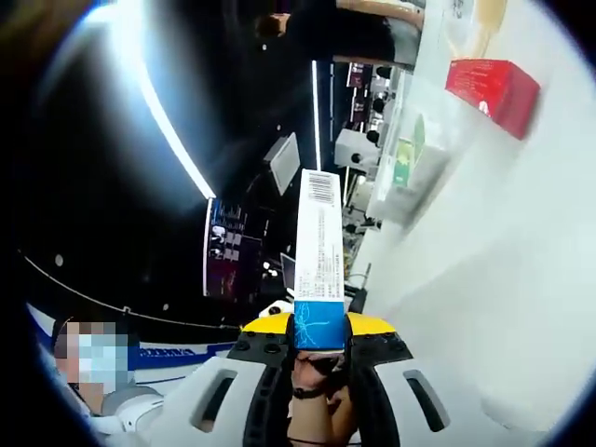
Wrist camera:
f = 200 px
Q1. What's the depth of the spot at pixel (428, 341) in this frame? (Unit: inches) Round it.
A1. 5 inches

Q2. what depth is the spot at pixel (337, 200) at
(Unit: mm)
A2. 152 millimetres

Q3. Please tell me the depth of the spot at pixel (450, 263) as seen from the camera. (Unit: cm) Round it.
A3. 14 centimetres

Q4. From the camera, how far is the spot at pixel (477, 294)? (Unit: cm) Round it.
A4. 8 centimetres

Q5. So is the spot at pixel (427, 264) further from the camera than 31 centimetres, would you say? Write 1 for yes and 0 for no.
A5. 0

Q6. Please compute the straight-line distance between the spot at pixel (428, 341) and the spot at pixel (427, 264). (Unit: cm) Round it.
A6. 9 centimetres

